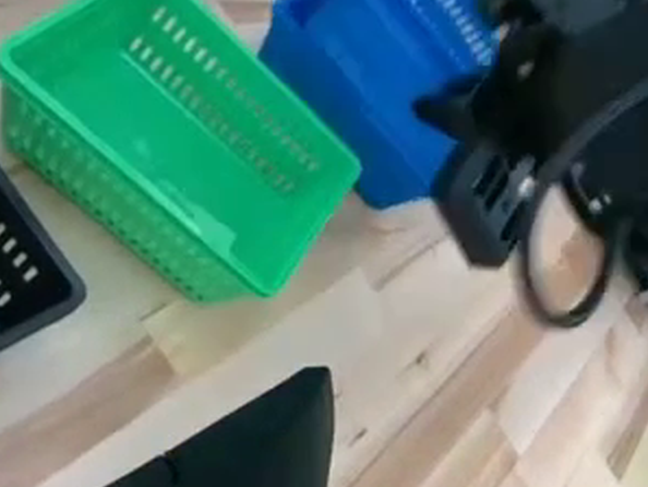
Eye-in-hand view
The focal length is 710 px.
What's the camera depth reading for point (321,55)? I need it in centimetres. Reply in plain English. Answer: About 43.4 cm from the camera.
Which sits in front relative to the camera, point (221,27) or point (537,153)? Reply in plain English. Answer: Point (537,153) is closest.
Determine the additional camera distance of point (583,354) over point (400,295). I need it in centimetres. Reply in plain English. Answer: Around 9.6 cm, I think.
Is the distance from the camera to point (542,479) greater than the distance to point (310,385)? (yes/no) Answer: yes
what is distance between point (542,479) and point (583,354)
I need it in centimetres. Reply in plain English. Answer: It comes to 13.3 cm.
